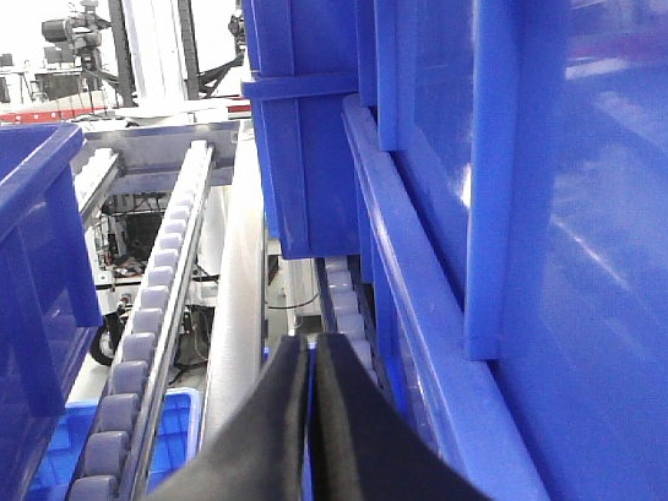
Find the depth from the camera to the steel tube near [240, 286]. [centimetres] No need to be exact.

51

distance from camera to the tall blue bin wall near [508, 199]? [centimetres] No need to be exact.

16

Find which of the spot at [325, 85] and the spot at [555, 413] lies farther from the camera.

spot at [325, 85]

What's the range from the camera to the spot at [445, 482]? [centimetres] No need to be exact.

7

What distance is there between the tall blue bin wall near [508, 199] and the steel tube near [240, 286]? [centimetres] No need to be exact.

37

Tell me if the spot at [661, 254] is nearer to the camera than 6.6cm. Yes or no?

no

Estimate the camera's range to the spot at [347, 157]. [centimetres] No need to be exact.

51

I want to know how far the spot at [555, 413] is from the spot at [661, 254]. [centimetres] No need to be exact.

5

